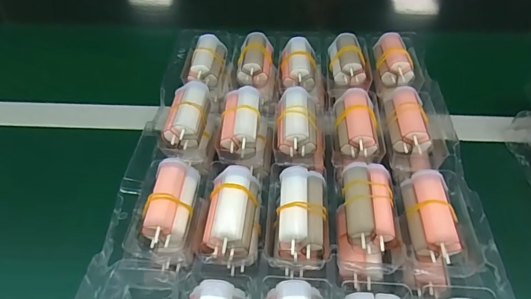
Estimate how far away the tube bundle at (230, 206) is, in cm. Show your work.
Opposite edges: (240, 165), (223, 256)
Real size ≈ 7.2 cm
Apparent size = sqrt((240 - 223)^2 + (256 - 165)^2) = 93 px
Focal length ≈ 380 px
Depth = focal length * real size / apparent size = 380 * 7.2 / 93 = 29.4 cm
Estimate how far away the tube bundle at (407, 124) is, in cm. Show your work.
Opposite edges: (406, 85), (420, 153)
Real size ≈ 6.4 cm
Apparent size = sqrt((420 - 406)^2 + (153 - 85)^2) = 69 px
Depth = focal length * real size / apparent size = 380 * 6.4 / 69 = 35.2 cm
